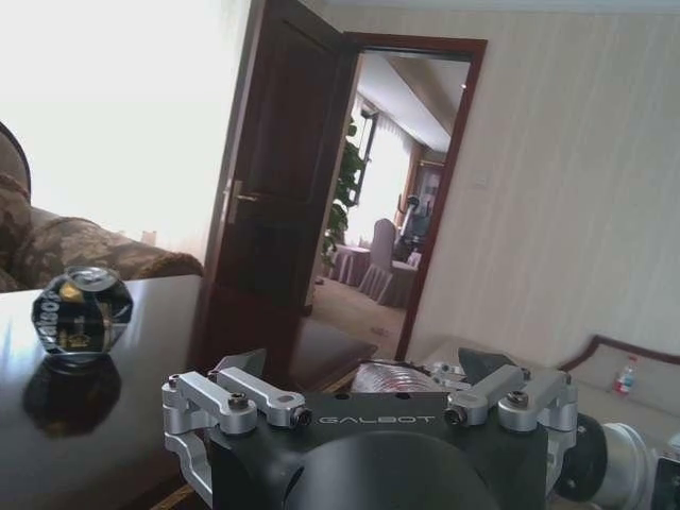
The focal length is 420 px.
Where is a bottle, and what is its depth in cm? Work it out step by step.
Location: (624, 381)
Endpoints: (619, 393), (635, 356)
Span in the image = sqrt((635 - 619)**2 + (393 - 356)**2) = 40 px
Physical span ~ 19.7 cm
Distance from the camera = focal length * physical span / span in the image = 420 * 19.7 / 40 = 206.8 cm
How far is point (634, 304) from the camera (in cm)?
197.2
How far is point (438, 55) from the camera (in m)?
2.40
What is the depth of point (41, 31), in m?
2.14
